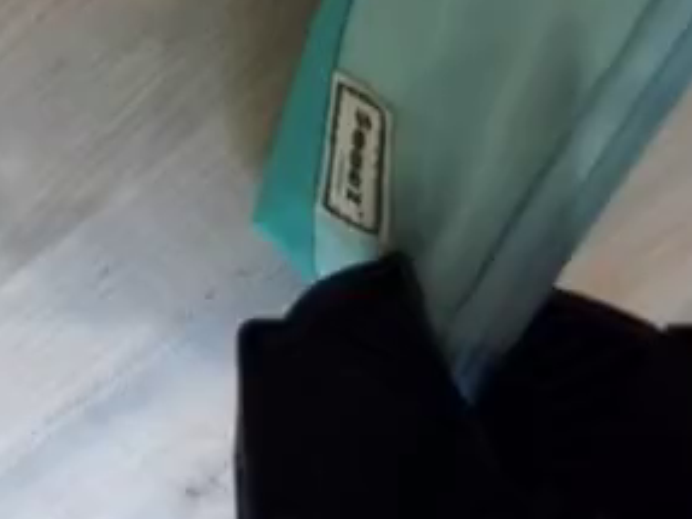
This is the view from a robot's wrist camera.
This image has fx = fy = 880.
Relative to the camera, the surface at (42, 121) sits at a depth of 218 millimeters.
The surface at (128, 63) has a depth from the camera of 219 millimeters.
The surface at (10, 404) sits 260 millimeters from the camera.
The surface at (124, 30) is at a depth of 214 millimeters.
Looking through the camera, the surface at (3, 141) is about 218 millimeters away.
